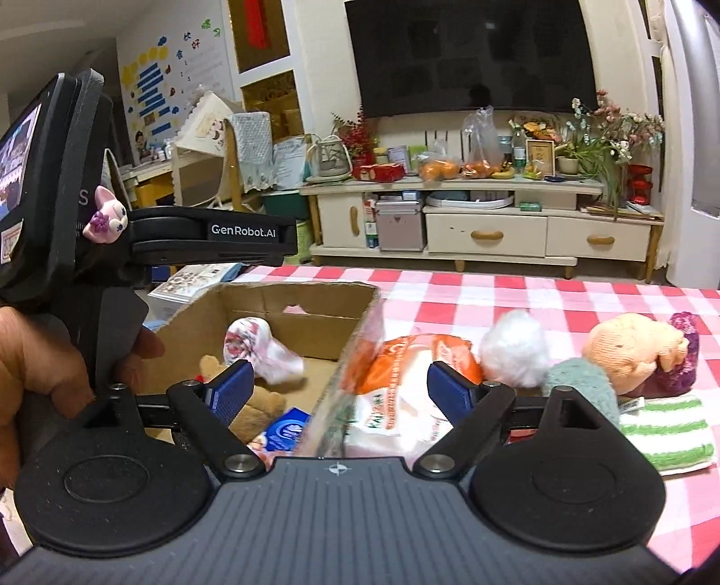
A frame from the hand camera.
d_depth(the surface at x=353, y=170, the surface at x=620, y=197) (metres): 0.50
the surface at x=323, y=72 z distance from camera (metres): 1.56
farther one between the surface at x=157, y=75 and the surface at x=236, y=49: surface at x=157, y=75
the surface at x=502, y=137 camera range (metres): 1.29
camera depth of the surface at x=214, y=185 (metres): 1.66
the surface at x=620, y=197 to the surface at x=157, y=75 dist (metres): 3.22
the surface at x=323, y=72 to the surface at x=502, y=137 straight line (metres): 1.00
